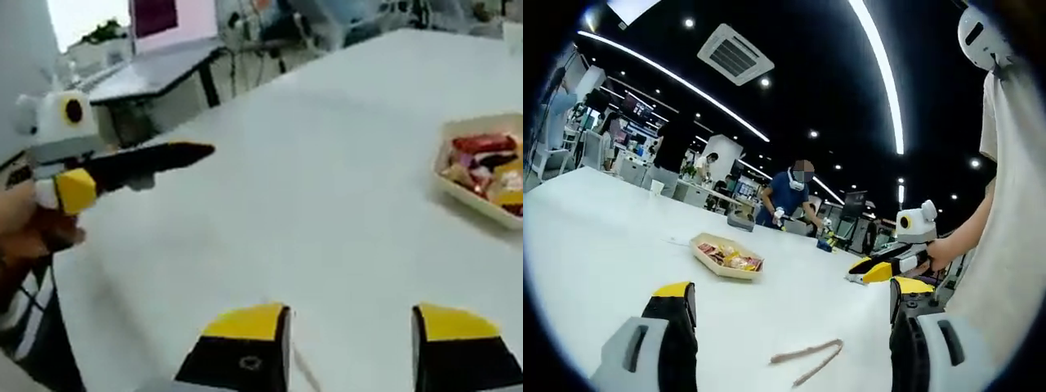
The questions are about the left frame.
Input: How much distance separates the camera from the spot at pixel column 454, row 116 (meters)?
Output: 0.46m.
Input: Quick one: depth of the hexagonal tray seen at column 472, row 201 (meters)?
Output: 0.29m.
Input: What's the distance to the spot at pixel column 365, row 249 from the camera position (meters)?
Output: 0.32m.
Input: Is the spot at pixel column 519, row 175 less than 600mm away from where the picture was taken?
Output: Yes.
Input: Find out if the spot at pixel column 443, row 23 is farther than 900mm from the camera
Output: Yes.
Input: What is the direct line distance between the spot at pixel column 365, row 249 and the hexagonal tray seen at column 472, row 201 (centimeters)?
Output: 12cm.
